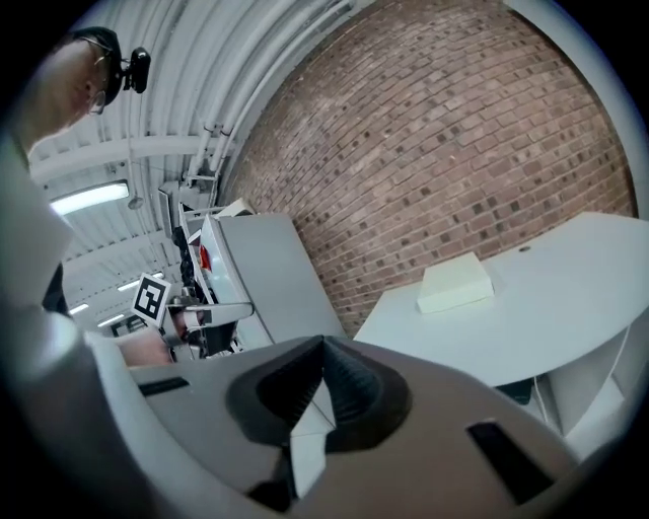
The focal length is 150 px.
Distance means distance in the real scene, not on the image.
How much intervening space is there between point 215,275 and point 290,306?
1.570 ft

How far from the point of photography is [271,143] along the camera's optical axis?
106.9 centimetres

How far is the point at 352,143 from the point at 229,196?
5.645ft

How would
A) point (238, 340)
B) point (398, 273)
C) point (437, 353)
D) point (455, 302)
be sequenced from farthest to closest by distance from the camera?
point (238, 340) > point (398, 273) > point (455, 302) > point (437, 353)

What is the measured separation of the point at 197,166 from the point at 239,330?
1.696 m

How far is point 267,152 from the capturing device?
112.2cm

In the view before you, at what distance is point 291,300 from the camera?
84.3 centimetres

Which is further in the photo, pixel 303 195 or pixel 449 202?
pixel 303 195

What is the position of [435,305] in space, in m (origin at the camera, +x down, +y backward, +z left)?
(0.149, -0.423, -0.355)

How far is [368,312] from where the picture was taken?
0.977 meters

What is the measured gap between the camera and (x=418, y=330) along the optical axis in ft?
1.317

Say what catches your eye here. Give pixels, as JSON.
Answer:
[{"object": "desk", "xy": [537, 314]}]

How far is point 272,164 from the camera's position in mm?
1123

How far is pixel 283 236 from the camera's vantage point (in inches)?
37.89

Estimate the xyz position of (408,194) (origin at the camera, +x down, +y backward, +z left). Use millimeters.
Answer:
(-319, -657, -398)

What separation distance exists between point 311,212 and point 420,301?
844mm

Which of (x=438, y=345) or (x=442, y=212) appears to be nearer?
(x=438, y=345)

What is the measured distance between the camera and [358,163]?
74.8 cm
